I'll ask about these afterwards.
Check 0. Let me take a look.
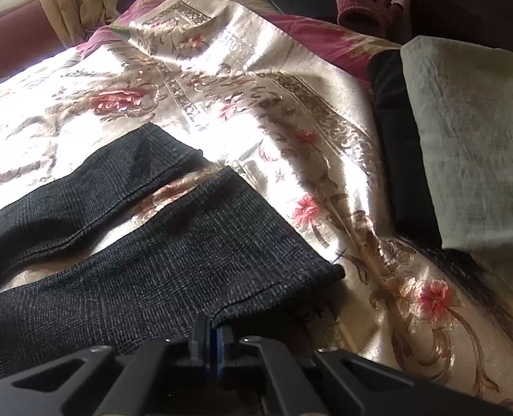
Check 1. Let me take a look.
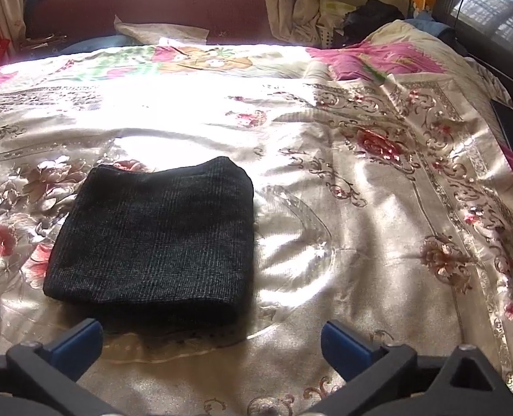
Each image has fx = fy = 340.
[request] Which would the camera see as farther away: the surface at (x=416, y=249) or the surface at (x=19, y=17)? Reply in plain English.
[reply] The surface at (x=19, y=17), by depth.
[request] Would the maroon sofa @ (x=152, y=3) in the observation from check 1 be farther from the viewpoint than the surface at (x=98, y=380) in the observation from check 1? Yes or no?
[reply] Yes
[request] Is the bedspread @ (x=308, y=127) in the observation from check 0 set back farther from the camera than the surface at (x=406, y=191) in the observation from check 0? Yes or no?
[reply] Yes
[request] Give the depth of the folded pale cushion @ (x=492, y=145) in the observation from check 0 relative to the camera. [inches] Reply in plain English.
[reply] Around 7.7 inches.
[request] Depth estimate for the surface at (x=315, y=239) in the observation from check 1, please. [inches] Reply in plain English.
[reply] Roughly 16.4 inches.
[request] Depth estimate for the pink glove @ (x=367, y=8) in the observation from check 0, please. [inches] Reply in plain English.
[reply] Around 16.5 inches.
